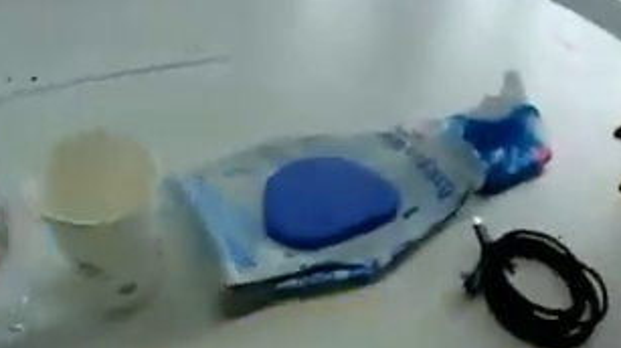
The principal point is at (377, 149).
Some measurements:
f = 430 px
### Tell me the coordinates of the blue tissue pack in the camera's frame of reference, where the axes are x right, y forward, z up, in m.
(0.149, 0.382, 0.022)

### Relative to the camera, what is the 3D location of the blue disc? Give three values in m along the axes x right, y forward, z up.
(-0.018, 0.286, -0.029)

### Give the position of the paper cup in the camera frame (x right, y forward, z up), in m.
(-0.132, 0.199, -0.019)

